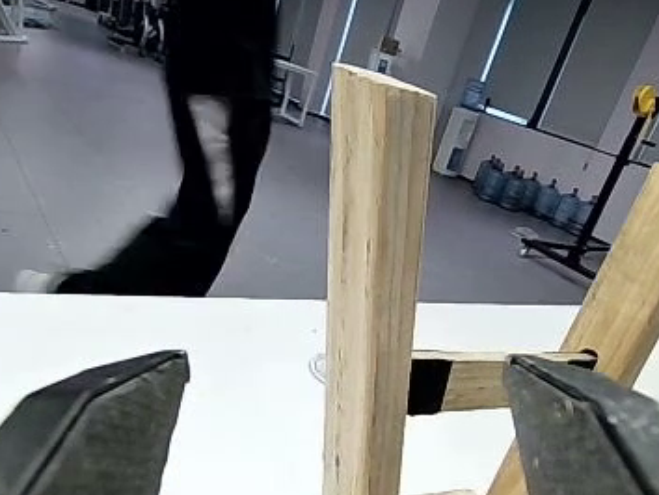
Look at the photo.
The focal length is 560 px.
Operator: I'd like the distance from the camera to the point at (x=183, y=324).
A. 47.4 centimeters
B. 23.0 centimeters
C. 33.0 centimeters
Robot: A
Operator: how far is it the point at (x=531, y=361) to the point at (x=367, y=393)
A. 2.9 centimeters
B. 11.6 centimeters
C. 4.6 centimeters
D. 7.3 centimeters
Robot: B
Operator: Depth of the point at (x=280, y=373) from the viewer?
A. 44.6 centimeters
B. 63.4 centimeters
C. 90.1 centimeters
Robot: A
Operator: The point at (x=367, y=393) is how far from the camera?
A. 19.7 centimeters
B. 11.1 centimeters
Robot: A
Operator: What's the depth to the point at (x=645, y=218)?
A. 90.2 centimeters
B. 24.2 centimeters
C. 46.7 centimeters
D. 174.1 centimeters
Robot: B
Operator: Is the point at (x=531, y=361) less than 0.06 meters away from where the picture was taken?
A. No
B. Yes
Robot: A
